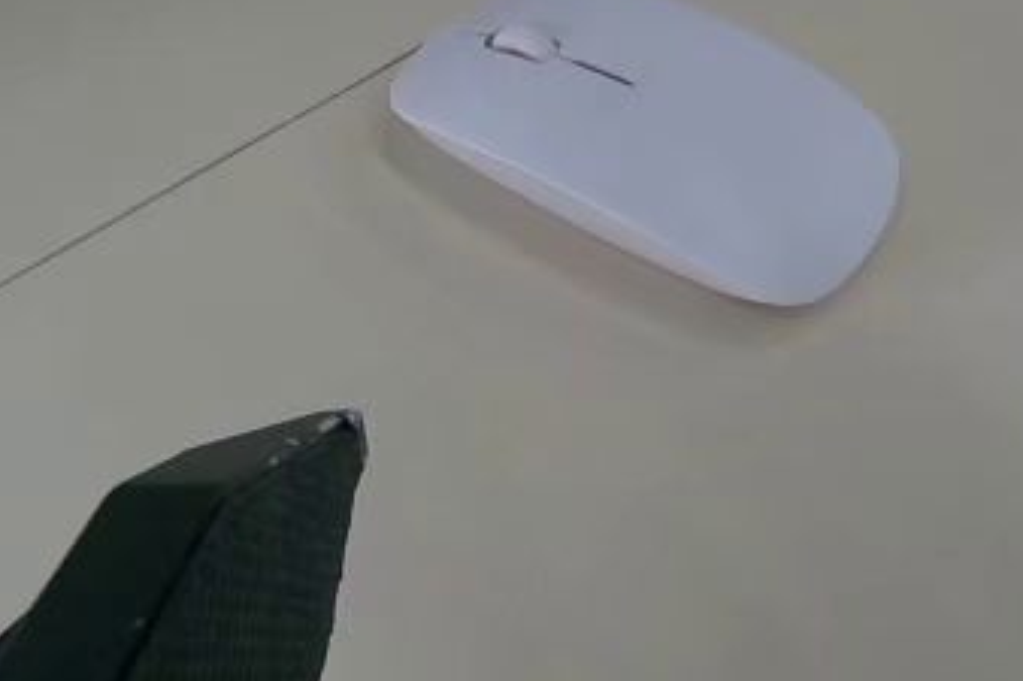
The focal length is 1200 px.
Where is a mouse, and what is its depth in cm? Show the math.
Position in the image: (655, 134)
Edges: (458, 26), (878, 236)
Size in pixels = sqrt((878 - 458)**2 + (236 - 26)**2) = 470 px
Physical size ~ 11.3 cm
Depth = focal length * physical size / size in pixels = 1200 * 11.3 / 470 = 28.9 cm
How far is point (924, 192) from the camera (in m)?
0.269
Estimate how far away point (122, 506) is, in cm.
7.2
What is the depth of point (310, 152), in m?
0.301
